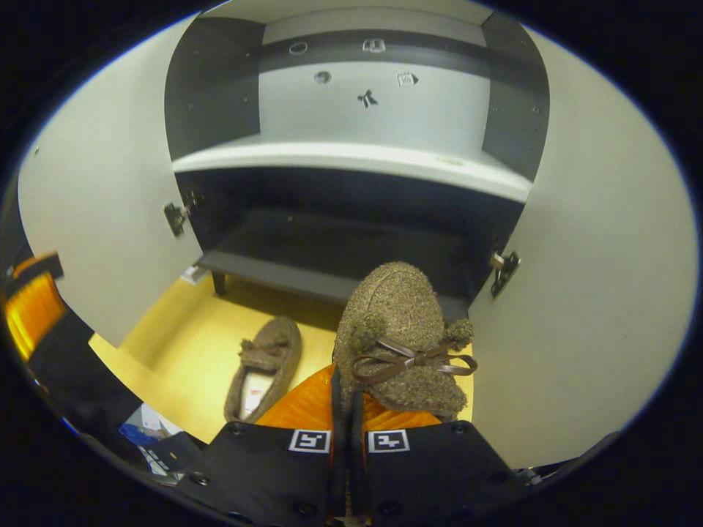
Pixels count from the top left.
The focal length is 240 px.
Question: Could you figure out which of the spot at [237, 260] and the spot at [413, 329] is farther away?
Answer: The spot at [237, 260]

Question: Is the fuzzy brown shoe @ [400, 337] more than 8.7 centimetres from where the picture was taken? (yes/no)
Answer: Yes

Question: Of the wooden floor @ [184, 351] and the shoe cabinet @ [346, 157], which is a longer way from the camera?
Answer: The wooden floor

Question: Distance of the spot at [225, 184] from the lens, in centimeters? No need to be exact. Say it as you would aloud.
Answer: Thirty-seven centimetres

Question: Depth check: is the spot at [416, 331] in front of the spot at [285, 128] from the camera's point of view? (yes/no)
Answer: Yes

Question: depth from camera for the spot at [545, 247]
Measure in centimeters. No need to be exact. Say it as you would aloud.
Answer: Fifteen centimetres

Question: Estimate the distance between the camera and the spot at [436, 103]. Measure in centimeters. No need to be exact. Say it as you would aloud.
Answer: Thirty-four centimetres

